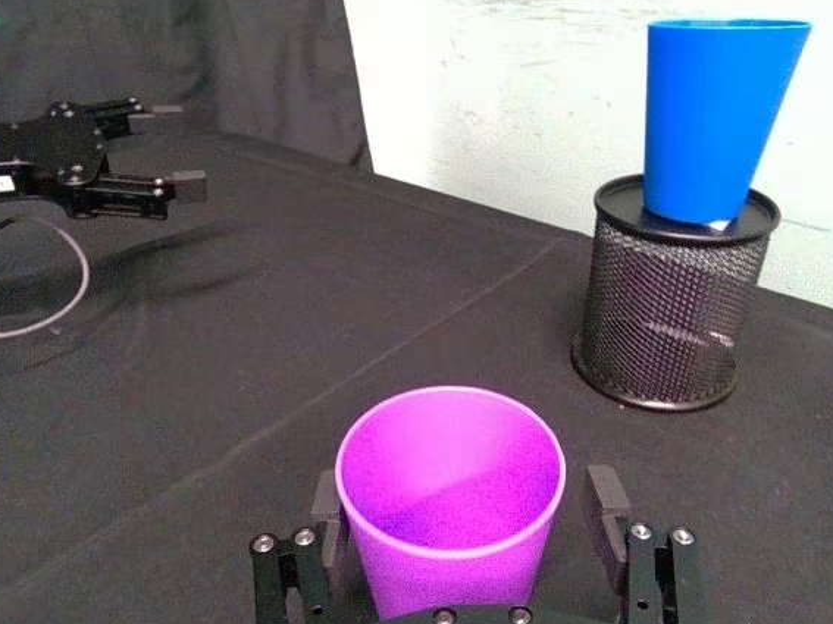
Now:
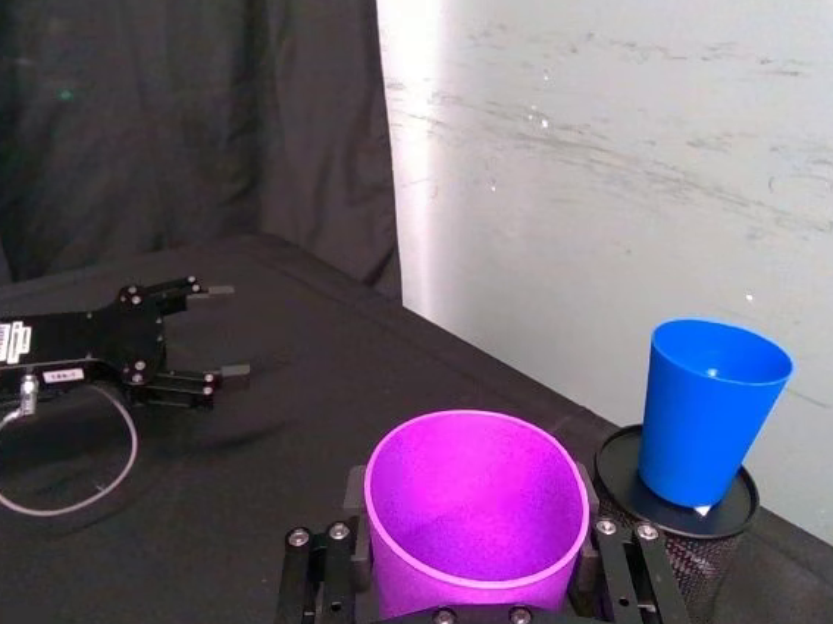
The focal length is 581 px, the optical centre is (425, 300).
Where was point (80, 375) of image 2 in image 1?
[9, 185]
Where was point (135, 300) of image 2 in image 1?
[68, 114]
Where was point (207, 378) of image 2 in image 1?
[157, 181]
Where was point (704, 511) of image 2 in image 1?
[719, 227]
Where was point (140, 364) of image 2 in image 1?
[77, 167]
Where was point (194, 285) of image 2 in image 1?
[136, 105]
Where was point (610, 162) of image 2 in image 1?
[582, 7]
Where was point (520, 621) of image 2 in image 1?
on the gripper
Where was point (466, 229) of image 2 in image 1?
[437, 118]
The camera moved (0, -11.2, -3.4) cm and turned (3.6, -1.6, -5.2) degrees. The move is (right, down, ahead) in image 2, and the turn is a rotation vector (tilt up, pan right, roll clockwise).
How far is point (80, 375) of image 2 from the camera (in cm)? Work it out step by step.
Match in image 1: (9, 185)
Lens distortion: small
Corrected for the turn = (9, 185) rotated by (-3.6, 1.6, 5.2) degrees = (48, 189)
Shift in y = 189 - 375 = -186 px
Pixels from centre = 189 - 300 = -111 px
Depth = (focal length · move down - pixels from centre · move ahead) / shift = (581 · (-11.2) - (-111) · (-3.4)) / (-186) = (-6507.2 - 377.4) / (-186) = -6884.6 / (-186) = 37.0 cm
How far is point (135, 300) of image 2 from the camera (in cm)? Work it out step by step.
Match in image 1: (68, 114)
Lens distortion: small
Corrected for the turn = (68, 114) rotated by (-3.6, 1.6, 5.2) degrees = (112, 127)
Shift in y = 127 - 300 = -173 px
Pixels from centre = 127 - 300 = -173 px
Depth = (focal length · move down - pixels from centre · move ahead) / shift = (581 · (-11.2) - (-173) · (-3.4)) / (-173) = (-6507.2 - 588.2) / (-173) = -7095.4 / (-173) = 41.0 cm
